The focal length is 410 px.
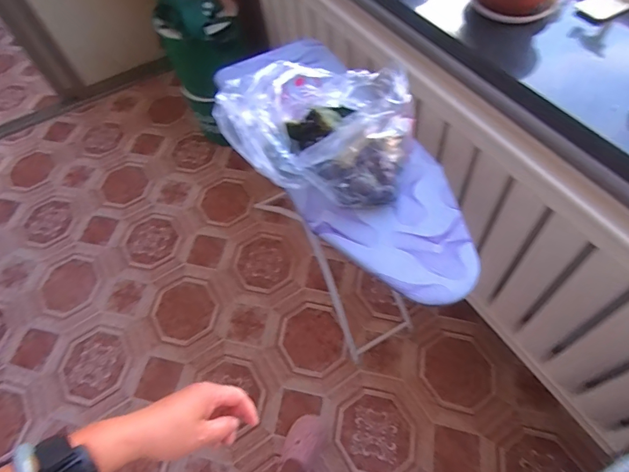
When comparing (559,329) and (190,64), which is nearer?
(559,329)

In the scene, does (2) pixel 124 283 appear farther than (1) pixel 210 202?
No

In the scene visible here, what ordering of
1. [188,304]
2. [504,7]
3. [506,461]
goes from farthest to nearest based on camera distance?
[188,304]
[506,461]
[504,7]

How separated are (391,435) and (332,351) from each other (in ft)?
0.969

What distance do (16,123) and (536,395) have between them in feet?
7.911

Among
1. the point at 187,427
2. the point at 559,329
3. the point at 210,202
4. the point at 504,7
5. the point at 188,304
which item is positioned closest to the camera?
the point at 187,427

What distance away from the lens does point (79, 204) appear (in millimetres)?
1703

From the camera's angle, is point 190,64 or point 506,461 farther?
point 190,64

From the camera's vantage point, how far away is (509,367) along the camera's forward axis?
1234mm

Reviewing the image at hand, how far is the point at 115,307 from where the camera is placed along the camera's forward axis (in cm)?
145.5

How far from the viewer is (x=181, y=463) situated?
1164 mm

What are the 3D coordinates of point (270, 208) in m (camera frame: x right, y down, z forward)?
(-0.165, -0.105, 1.595)

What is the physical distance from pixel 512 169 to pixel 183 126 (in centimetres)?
151.1

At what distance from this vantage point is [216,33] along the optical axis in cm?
140.9

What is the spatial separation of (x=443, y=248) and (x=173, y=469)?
98.1 cm

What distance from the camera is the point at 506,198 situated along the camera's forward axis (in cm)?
83.7

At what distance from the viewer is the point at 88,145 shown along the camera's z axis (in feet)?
6.048

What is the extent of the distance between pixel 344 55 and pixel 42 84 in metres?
1.731

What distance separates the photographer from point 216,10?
1.407 m

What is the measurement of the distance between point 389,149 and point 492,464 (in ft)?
3.064

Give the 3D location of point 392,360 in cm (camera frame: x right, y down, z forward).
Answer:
(24.6, 38.9, 125.7)

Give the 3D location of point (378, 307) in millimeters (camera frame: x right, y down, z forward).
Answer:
(217, 238, 1353)

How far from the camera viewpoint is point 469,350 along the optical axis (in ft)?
4.130
